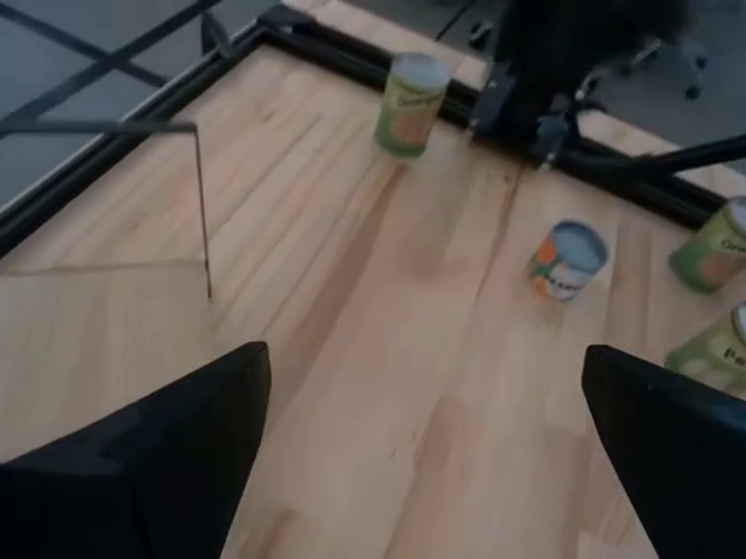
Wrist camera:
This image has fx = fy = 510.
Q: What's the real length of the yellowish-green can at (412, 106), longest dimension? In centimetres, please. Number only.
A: 11.4
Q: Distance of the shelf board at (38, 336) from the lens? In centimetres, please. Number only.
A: 34.7
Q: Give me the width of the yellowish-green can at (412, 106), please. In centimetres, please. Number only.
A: 6.4
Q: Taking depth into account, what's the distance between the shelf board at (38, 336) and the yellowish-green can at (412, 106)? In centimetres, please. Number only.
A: 41.6
